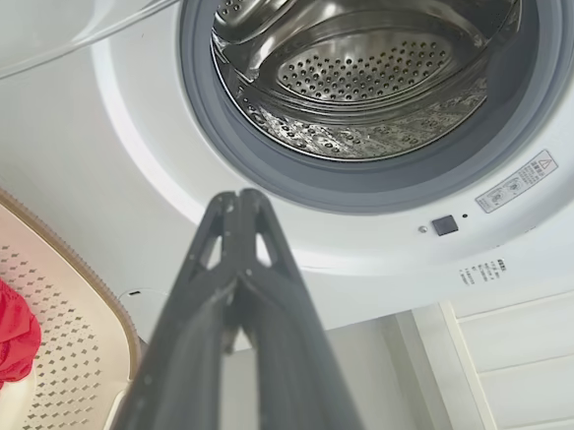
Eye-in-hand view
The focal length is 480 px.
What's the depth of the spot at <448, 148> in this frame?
0.513 m from the camera.
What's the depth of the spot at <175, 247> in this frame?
0.581 m from the camera.
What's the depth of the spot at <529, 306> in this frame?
1.722 m from the camera.
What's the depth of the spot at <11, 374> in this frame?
0.491 m from the camera.
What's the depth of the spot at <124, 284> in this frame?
0.642 m from the camera.
